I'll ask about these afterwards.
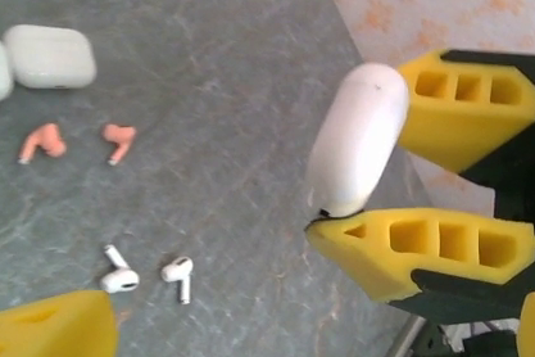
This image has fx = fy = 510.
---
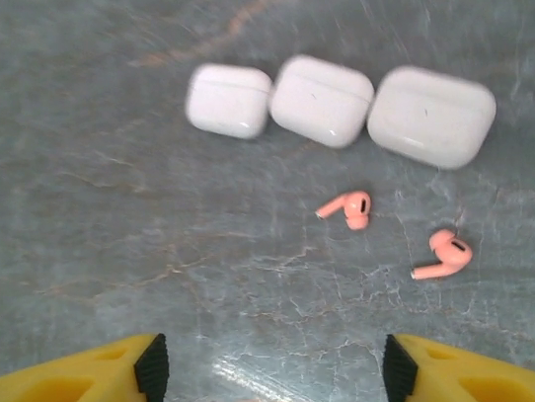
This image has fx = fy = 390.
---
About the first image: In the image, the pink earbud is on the left.
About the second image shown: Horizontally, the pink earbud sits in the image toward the right.
